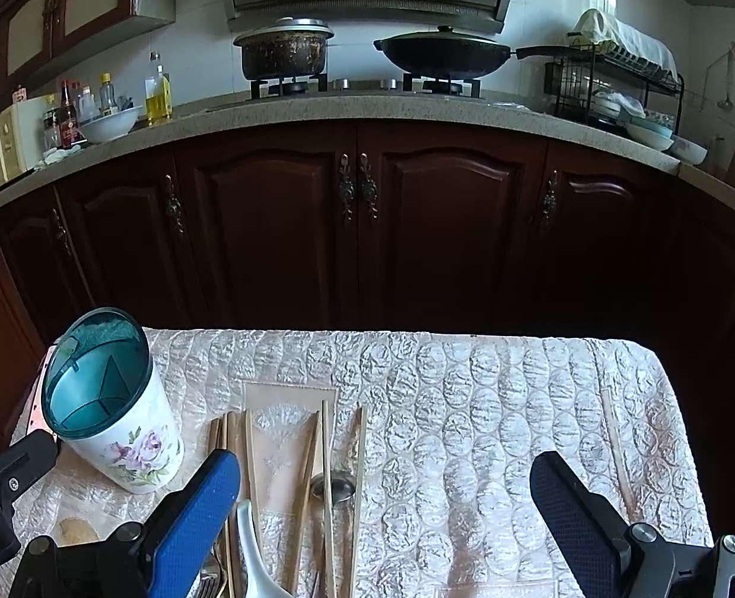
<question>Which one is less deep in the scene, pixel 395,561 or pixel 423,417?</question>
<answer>Pixel 395,561</answer>
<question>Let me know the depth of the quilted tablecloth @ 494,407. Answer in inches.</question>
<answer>13 inches</answer>
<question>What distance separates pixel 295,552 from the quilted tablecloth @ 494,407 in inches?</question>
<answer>9 inches</answer>
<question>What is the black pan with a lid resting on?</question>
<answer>The black pan is on a burner of the stove.</answer>
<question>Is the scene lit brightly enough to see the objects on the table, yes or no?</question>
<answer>Yes</answer>
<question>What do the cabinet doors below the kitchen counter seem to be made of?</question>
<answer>Dark reddish-brown wood</answer>
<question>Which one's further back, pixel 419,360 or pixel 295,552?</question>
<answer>Pixel 419,360</answer>
